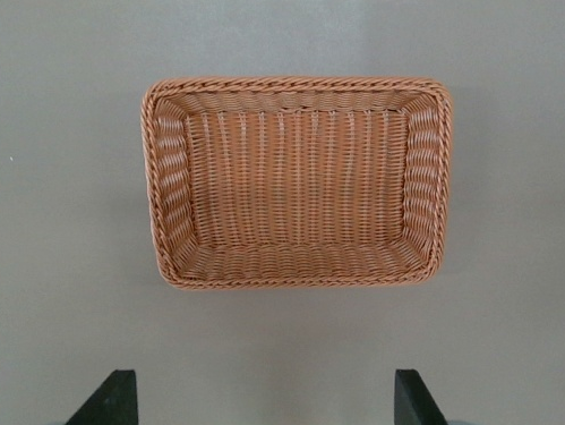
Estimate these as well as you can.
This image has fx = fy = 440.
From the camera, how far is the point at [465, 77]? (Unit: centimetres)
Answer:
I'd estimate 53.2cm.
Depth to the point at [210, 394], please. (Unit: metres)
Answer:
Roughly 0.637m.
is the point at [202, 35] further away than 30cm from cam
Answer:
Yes
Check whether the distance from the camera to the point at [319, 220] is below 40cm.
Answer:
No
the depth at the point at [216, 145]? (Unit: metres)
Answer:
The camera is 0.540m from the point at [216, 145].
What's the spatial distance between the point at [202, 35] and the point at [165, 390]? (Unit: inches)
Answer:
It's about 19.0in.
